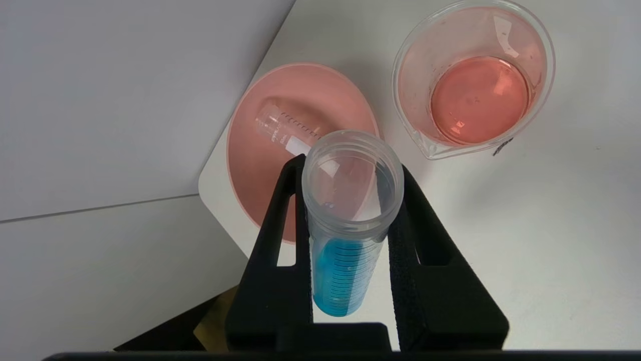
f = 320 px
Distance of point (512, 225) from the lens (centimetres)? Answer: Approx. 26.0 cm
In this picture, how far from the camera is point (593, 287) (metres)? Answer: Approx. 0.236 m
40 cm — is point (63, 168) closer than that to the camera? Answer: Yes
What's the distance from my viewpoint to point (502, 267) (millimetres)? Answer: Approx. 265 mm
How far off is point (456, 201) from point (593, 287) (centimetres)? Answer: Approx. 11.1 cm
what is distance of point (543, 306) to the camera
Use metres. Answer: Approx. 0.253 m
